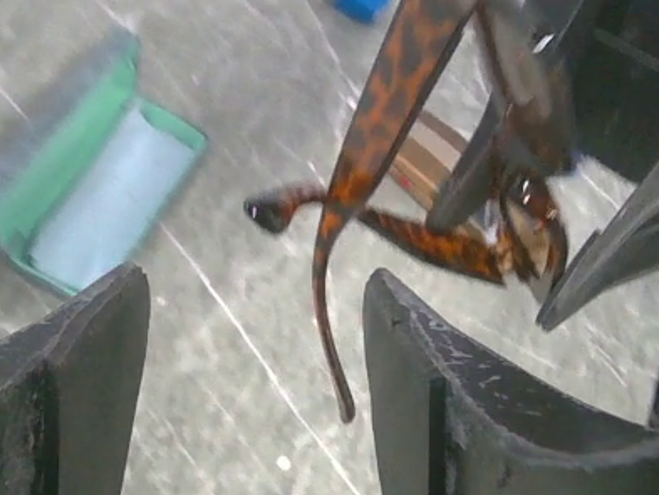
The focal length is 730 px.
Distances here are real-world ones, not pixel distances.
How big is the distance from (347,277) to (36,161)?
23.4 centimetres

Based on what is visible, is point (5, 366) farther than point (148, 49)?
No

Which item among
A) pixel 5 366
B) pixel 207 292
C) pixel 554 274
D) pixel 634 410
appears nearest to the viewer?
pixel 5 366

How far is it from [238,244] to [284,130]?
11.2cm

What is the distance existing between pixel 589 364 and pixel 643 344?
0.058 metres

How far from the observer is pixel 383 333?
117 millimetres

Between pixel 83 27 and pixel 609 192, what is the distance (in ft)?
1.565

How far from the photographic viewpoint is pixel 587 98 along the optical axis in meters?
0.266

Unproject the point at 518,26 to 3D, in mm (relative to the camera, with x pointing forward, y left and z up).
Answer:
(140, -37, 43)

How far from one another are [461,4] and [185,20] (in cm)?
50.8

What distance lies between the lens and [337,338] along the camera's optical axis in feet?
1.690

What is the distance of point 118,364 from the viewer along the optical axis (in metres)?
0.116

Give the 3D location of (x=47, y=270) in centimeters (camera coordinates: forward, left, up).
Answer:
(45.8, 18.2, -1.5)

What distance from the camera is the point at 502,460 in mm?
59

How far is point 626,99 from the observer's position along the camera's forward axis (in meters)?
0.256

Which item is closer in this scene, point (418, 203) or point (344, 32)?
point (418, 203)

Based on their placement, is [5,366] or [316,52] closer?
[5,366]

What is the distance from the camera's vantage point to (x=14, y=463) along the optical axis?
0.073m

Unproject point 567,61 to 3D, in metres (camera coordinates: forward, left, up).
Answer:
(0.250, -0.082, 0.064)

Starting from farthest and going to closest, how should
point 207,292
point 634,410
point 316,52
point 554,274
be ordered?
point 316,52, point 634,410, point 207,292, point 554,274

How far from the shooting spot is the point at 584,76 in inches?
10.29

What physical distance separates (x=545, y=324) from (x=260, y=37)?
1.490ft

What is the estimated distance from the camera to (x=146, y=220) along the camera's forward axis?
0.498 metres
